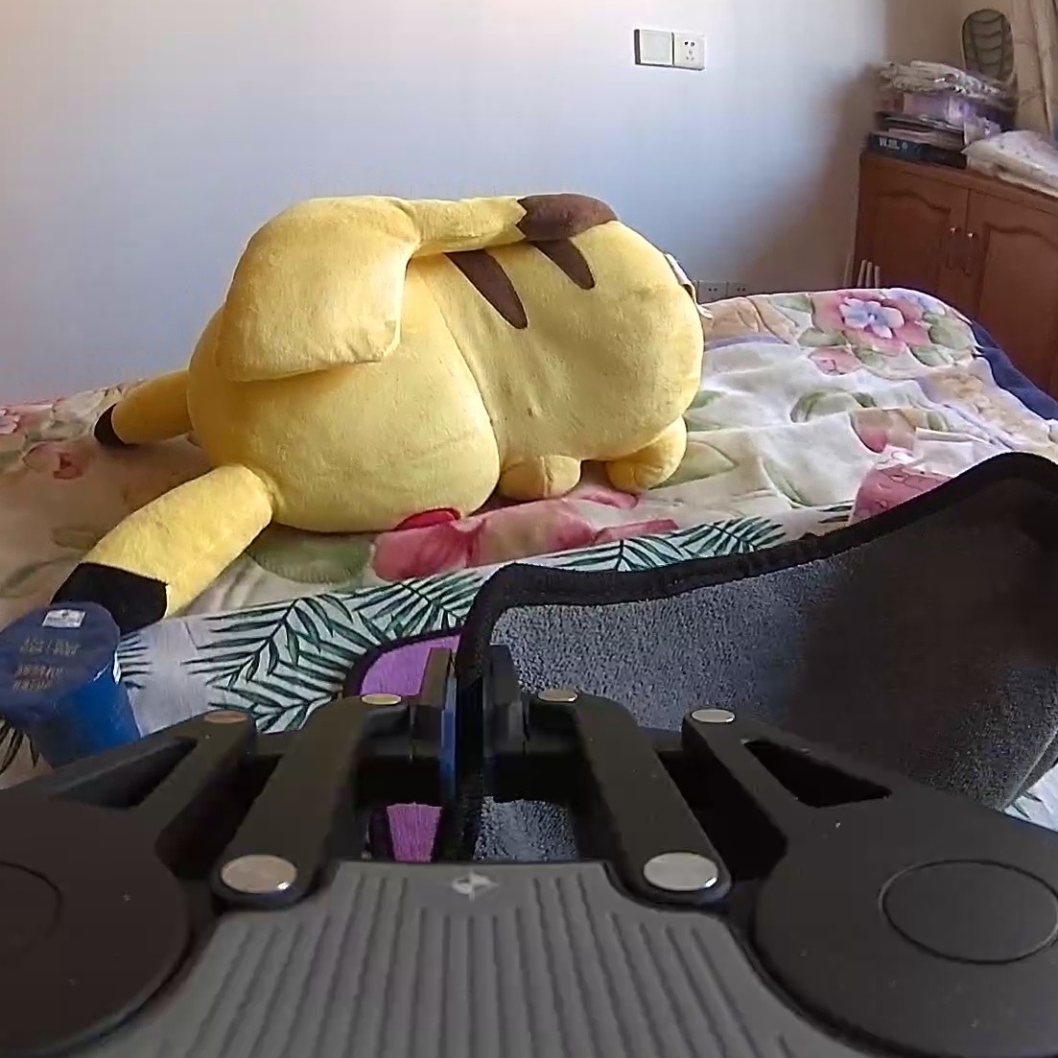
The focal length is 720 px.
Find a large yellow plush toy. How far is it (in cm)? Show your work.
Pixel: (450, 401)
Edge pixels: (309, 200), (398, 526)
Size in pixels = sqrt((398 - 309)^2 + (526 - 200)^2) = 338 px
Real size ≈ 22.6 cm
Distance = focal length * real size / size in pixels = 720 * 22.6 / 338 = 48.1 cm
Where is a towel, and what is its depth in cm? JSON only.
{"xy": [805, 670], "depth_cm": 19.1}
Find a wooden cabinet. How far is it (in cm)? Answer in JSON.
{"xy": [1045, 286], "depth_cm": 104.7}
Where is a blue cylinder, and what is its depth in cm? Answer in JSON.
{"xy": [61, 684], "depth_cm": 24.6}
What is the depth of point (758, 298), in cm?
84.1
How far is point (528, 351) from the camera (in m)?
0.48
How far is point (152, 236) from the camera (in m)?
1.28
